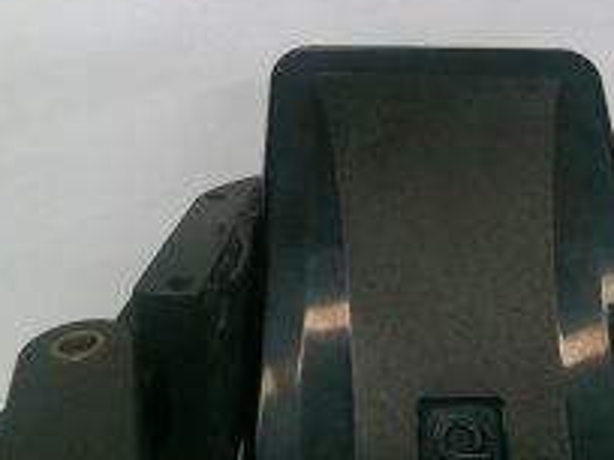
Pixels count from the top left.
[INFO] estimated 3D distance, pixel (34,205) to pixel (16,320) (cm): 2.2
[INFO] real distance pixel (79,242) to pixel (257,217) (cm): 4.8
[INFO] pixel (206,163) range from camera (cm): 12.6
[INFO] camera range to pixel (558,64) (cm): 9.1
